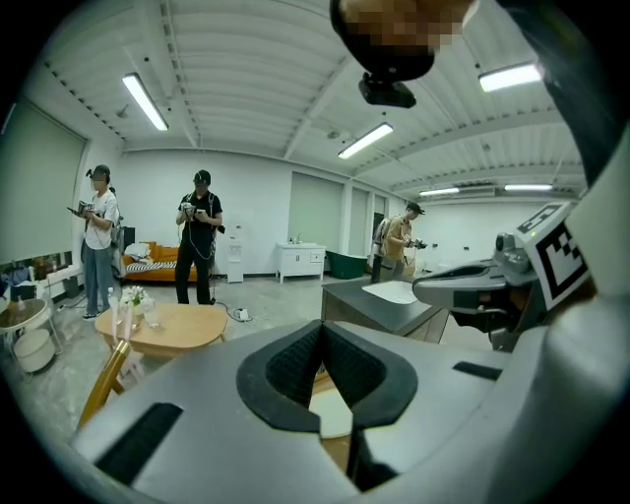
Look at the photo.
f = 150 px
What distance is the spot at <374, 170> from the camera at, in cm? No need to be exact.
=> 344 centimeters
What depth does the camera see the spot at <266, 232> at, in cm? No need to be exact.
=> 304 centimeters
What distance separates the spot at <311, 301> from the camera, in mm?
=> 2216 millimeters
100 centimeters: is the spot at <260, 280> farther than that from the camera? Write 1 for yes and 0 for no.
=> 1
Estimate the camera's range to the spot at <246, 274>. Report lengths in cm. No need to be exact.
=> 295 centimeters
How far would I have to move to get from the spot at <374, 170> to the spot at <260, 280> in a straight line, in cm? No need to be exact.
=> 378 centimeters
